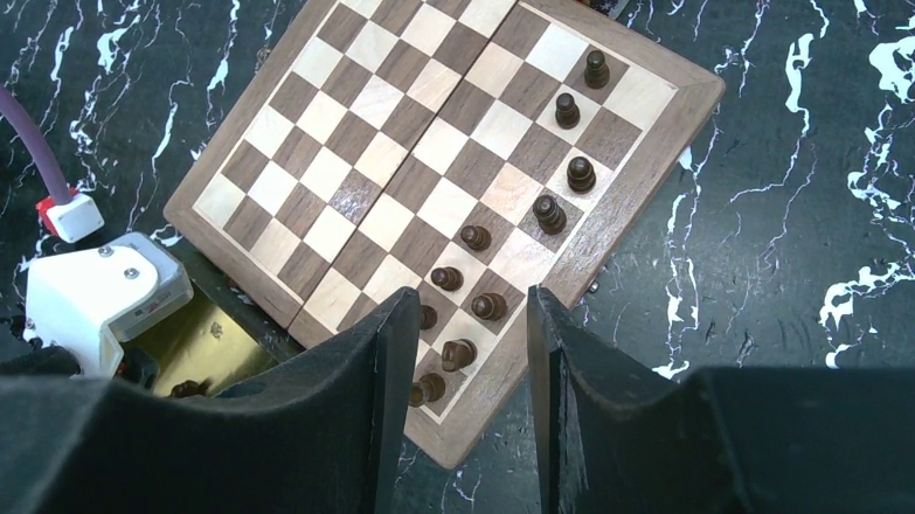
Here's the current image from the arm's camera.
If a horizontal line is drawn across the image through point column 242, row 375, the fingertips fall above it.
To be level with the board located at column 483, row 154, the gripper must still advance 17 cm.
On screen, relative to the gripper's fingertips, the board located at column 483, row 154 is higher.
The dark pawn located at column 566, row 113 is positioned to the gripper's right.
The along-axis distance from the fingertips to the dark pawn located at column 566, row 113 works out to 16 cm.
